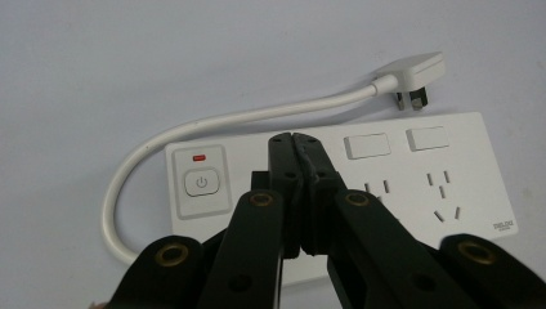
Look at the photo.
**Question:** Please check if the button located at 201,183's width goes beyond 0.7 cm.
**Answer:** Yes

